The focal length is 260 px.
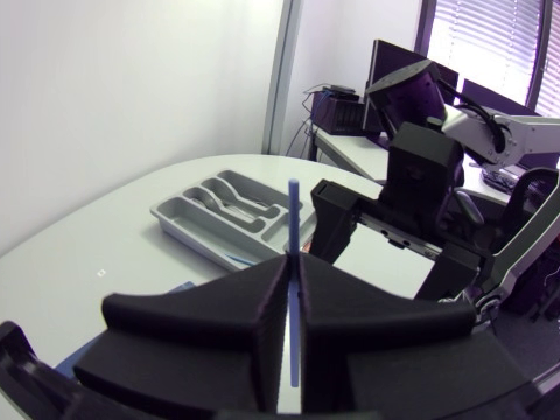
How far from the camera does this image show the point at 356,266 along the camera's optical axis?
0.56 m

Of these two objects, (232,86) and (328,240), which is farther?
(232,86)

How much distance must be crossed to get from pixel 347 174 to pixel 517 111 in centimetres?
131.8

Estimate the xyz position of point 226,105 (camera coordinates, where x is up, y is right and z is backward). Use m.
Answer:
(0.429, -0.226, -1.024)

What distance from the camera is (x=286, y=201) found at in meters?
0.68

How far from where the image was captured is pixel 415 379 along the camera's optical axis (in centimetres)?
3.1

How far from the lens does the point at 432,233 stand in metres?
0.17

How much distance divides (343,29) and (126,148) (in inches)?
71.30

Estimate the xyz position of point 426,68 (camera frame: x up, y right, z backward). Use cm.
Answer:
(12.7, 13.1, -18.7)

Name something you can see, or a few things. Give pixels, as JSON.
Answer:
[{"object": "organizer", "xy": [216, 209]}]

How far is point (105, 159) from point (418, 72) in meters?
0.77

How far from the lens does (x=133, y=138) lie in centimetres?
69.6

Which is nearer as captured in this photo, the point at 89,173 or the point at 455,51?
the point at 89,173

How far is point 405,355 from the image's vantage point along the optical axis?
38 mm

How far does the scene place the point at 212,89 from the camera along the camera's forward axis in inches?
35.83

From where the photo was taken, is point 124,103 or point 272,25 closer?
point 124,103

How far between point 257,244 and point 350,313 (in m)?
0.49

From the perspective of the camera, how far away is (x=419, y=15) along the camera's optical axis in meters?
1.50
